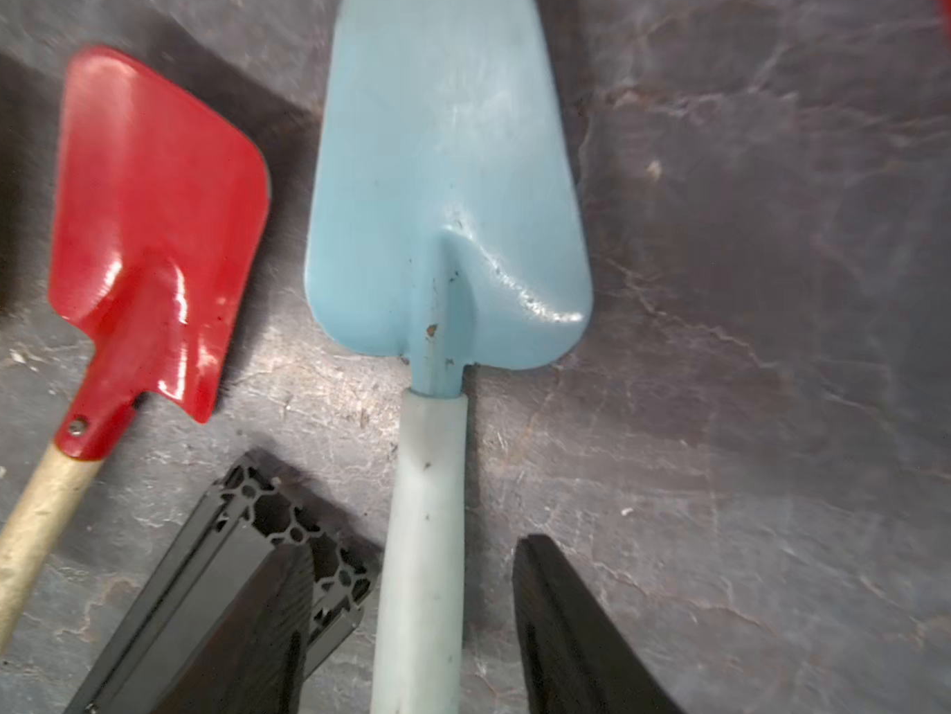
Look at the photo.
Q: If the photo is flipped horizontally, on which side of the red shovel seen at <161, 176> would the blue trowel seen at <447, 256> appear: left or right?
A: Left.
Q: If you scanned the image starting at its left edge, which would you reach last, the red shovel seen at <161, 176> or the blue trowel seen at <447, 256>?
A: The blue trowel.
